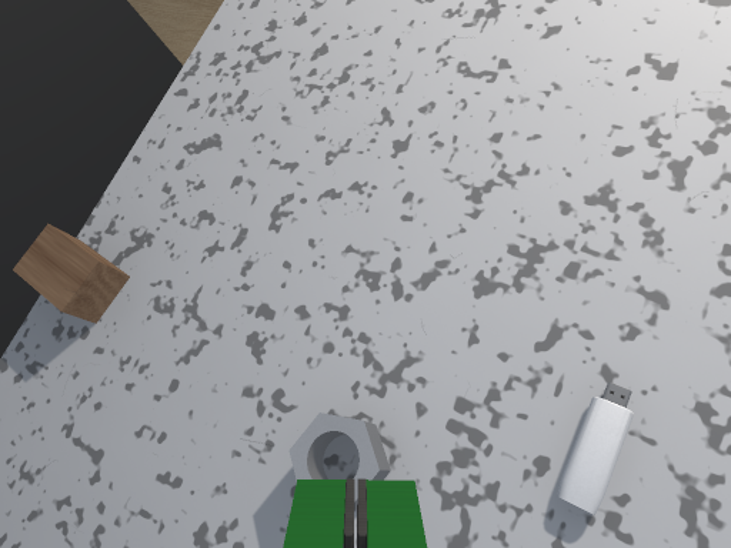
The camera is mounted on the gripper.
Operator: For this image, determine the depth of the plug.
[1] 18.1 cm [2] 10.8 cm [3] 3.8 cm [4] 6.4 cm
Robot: 1
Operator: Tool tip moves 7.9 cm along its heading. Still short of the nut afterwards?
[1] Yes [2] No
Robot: 2
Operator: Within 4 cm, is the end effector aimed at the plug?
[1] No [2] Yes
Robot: 1
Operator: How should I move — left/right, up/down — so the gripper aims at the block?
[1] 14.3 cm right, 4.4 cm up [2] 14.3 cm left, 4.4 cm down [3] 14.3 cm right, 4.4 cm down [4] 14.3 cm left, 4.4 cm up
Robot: 4
